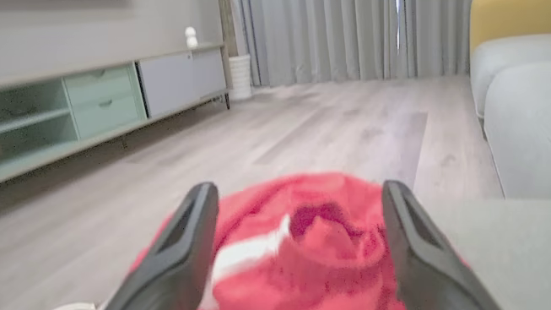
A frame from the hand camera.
Query: Tell me how far into the scene pixel x=253, y=119 sits, measured from the camera. Use a full sentence.
Result: Pixel x=253, y=119 has a depth from the camera of 2.76 m.
Query: Quick one: pixel x=365, y=149 or pixel x=182, y=80, which is farther out from the camera? Use a full sentence.
Result: In terms of distance to the camera, between pixel x=182, y=80 and pixel x=365, y=149 the larger belongs to pixel x=182, y=80.
Query: Pick the farther one: pixel x=293, y=113 or pixel x=514, y=117. Use a full sentence.
Result: Of pixel x=293, y=113 and pixel x=514, y=117, the camera is farther from pixel x=293, y=113.
Query: I'd like the distance from the camera to pixel x=250, y=203. Use a full sentence.
Result: Pixel x=250, y=203 is at a depth of 0.32 m.
Query: For this image, determine the depth of pixel x=339, y=106. Use a full sentence.
Result: In this image, the depth of pixel x=339, y=106 is roughly 2.79 m.
